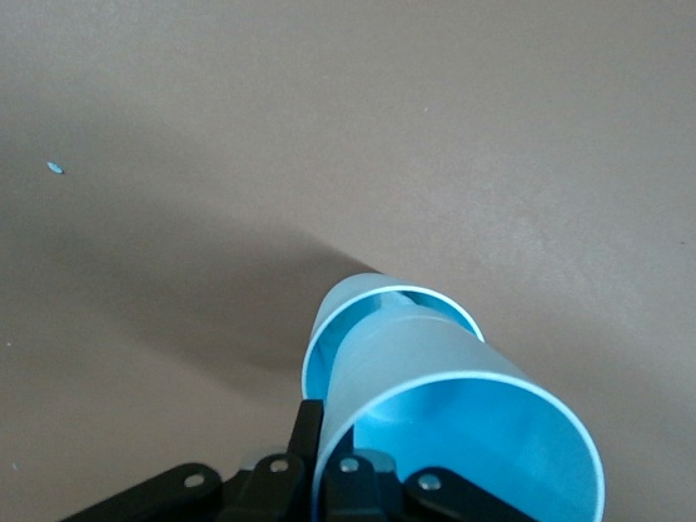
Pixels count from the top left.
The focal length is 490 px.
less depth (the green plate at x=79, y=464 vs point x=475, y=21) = not in frame
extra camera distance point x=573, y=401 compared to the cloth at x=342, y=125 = no cloth in this image
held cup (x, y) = x=465, y=441
